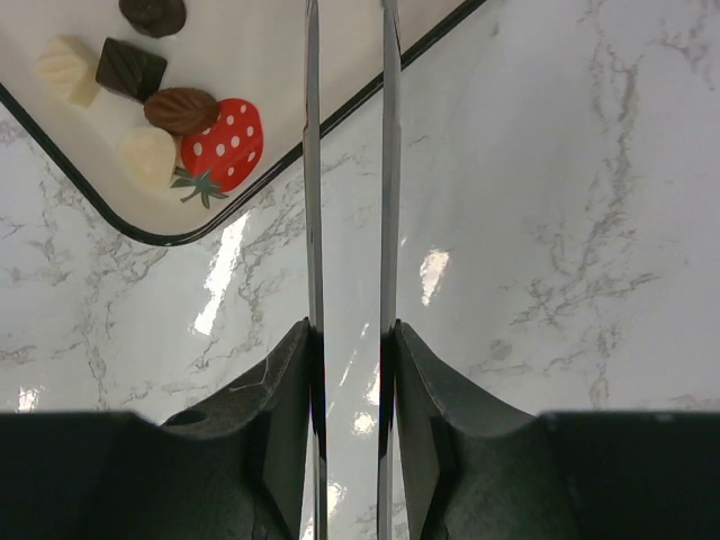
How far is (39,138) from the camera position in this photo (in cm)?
22.8

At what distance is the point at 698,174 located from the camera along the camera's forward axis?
0.230 meters

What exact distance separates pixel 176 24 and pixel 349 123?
0.100 meters

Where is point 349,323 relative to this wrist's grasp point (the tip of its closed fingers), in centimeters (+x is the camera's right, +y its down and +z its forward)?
(-0.3, 1.0, 11.1)

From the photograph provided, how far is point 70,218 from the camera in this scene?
25.6 cm

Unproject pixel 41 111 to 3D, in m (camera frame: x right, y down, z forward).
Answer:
(-0.170, -0.085, 0.234)

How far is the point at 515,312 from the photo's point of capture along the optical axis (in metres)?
0.253

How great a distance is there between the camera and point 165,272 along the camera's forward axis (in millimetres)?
260

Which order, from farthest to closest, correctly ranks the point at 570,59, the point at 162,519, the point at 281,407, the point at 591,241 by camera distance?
the point at 591,241 → the point at 570,59 → the point at 281,407 → the point at 162,519

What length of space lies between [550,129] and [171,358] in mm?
256

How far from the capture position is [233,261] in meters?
0.256

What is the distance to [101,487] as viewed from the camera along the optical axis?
3.2 cm

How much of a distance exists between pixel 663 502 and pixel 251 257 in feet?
0.789

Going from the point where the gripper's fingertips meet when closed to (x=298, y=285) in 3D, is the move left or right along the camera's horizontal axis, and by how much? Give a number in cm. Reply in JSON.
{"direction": "left", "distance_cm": 3.2}

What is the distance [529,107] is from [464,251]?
0.082m

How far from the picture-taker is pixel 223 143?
23.7 cm

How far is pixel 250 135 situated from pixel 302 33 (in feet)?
0.190

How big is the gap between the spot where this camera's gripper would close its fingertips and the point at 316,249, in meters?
0.108

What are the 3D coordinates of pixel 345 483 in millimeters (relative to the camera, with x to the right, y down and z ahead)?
(-8, 139, 286)

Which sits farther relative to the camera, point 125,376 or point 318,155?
point 125,376

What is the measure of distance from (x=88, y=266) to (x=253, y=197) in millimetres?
111

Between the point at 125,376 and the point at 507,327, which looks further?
the point at 125,376

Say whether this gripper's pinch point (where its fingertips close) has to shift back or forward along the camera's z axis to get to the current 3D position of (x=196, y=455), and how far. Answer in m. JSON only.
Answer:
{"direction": "back", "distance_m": 0.104}

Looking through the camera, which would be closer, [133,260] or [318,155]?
[318,155]

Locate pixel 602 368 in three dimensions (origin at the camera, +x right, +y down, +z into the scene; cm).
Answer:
(14.4, 5.7, 25.7)

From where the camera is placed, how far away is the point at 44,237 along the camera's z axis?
259mm

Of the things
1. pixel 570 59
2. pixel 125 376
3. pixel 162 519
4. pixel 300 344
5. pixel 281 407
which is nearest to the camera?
pixel 162 519
